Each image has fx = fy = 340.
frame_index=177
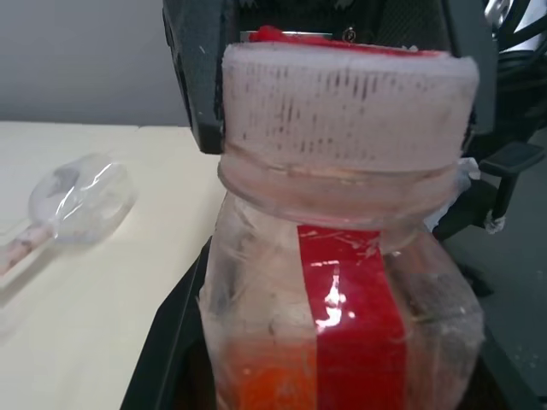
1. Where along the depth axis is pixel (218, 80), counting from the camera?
Around 5.8 centimetres.
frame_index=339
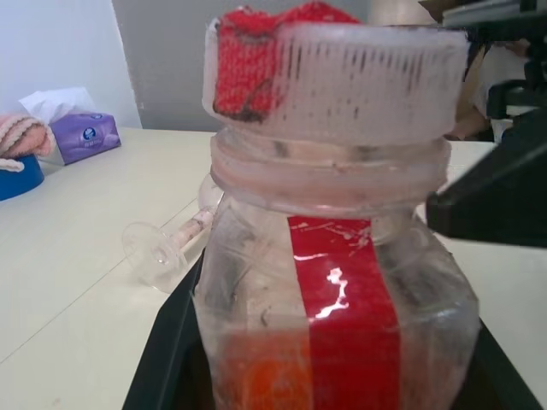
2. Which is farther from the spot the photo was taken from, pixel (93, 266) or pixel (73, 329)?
That would be pixel (93, 266).
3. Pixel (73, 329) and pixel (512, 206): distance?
It comes to 29.7 centimetres.
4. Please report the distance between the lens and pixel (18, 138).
The camera is 50.4 centimetres from pixel (18, 138).
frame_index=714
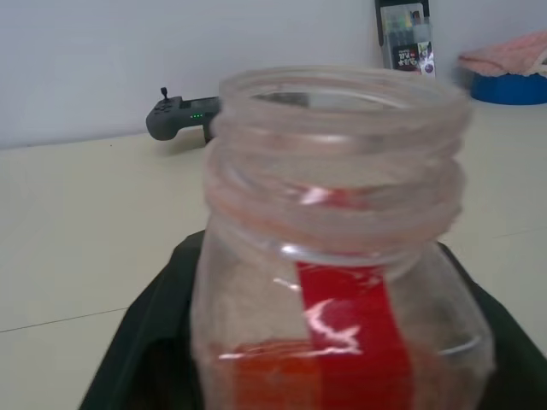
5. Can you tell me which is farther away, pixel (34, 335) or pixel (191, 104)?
Pixel (191, 104) is farther.
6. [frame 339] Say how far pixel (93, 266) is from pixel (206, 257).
roughly 30.9 centimetres
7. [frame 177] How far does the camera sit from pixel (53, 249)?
Roughly 30.6 centimetres.
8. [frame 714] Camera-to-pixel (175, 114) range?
Somewhere near 44.8 centimetres.
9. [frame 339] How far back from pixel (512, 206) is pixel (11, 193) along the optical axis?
42.9 centimetres more distance.
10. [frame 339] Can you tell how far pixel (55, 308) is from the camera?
The depth is 28.0 centimetres.
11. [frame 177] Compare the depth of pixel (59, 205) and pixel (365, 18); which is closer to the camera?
It looks like pixel (365, 18) is nearer.
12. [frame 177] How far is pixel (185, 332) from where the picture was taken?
About 6.2 centimetres from the camera.
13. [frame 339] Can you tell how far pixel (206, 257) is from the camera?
Roughly 7.1 centimetres.
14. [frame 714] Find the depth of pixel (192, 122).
The camera is 45.3 centimetres from pixel (192, 122).
